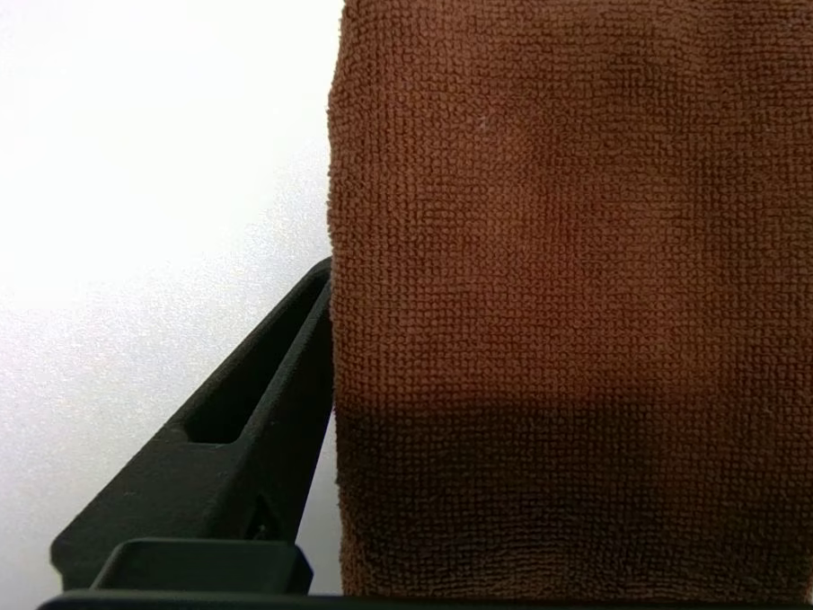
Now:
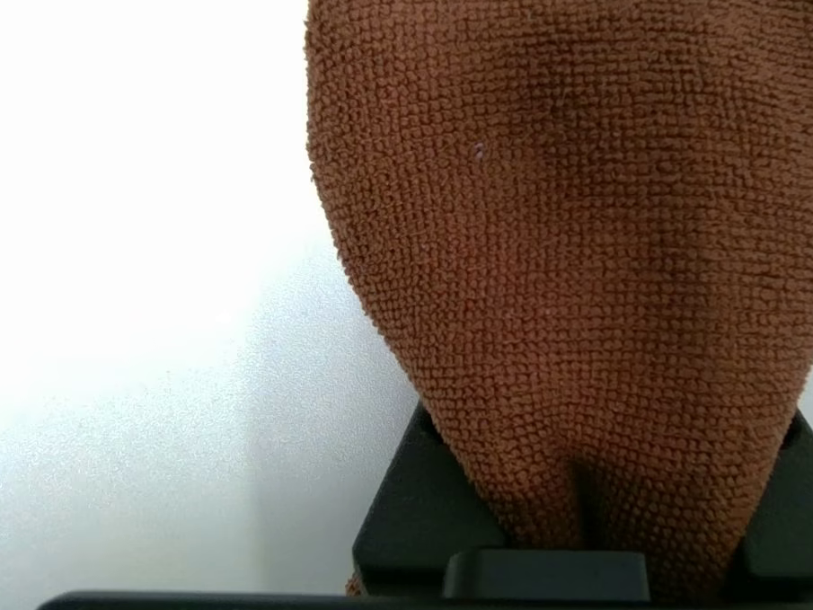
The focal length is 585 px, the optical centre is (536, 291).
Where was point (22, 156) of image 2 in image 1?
[79, 204]
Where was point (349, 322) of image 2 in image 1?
hidden
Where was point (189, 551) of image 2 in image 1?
hidden
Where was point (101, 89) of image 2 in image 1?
[147, 138]
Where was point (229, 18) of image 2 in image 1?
[262, 66]
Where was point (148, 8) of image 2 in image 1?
[188, 61]
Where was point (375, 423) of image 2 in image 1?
hidden
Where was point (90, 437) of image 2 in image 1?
hidden
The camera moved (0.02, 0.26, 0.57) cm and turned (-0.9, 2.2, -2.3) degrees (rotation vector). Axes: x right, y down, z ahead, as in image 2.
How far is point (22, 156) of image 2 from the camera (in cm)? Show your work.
Match in image 1: (79, 204)
Lens distortion: small
Corrected for the turn = (79, 204) rotated by (0.9, -2.2, 2.3) degrees = (45, 172)
Parallax in x = 45 - 22 = 23 px
Pixels from centre = 45 - 536 = -491 px
Depth = (focal length × move right - pixels from centre × move ahead) / parallax = (585 × 0.02 - (-491) × 0.57) / 23 = (11.7 - (-279.87)) / 23 = 291.57 / 23 = 12.7 cm
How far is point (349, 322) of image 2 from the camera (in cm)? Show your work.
Match in image 1: hidden, so can't triangulate
Depth ≈ 13.3 cm
